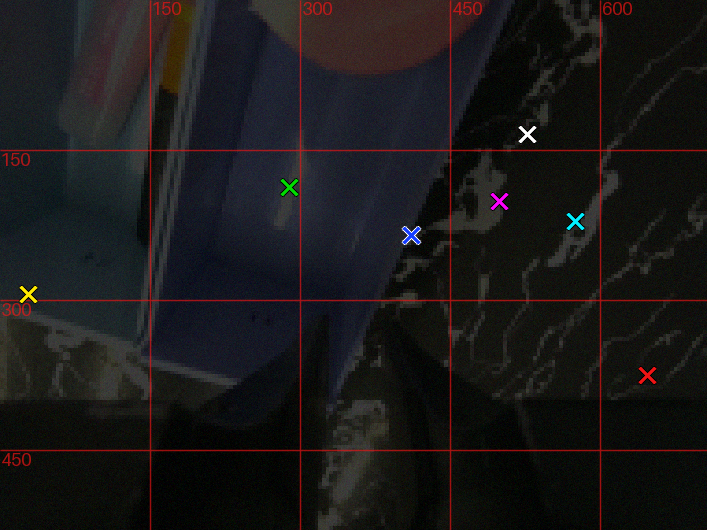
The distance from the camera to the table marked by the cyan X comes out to 20.8 cm.
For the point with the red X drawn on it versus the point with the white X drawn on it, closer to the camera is the point with the white X drawn on it.
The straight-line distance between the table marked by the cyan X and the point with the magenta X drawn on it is 3.9 cm.
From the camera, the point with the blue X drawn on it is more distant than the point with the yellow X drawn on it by 6.0 cm.
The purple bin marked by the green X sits 20.1 cm from the camera.
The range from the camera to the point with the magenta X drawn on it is 20.6 cm.
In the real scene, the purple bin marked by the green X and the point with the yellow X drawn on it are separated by 10.9 cm, point to point.
